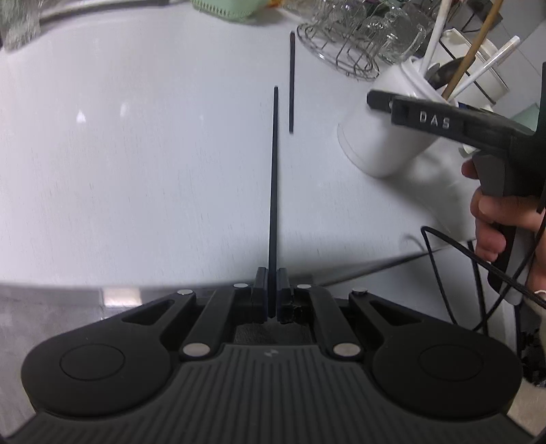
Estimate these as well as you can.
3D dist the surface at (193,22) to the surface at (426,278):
47 centimeters
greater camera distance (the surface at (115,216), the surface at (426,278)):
The surface at (426,278)
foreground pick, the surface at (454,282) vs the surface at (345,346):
The surface at (345,346)
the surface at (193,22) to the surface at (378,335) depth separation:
23 centimeters
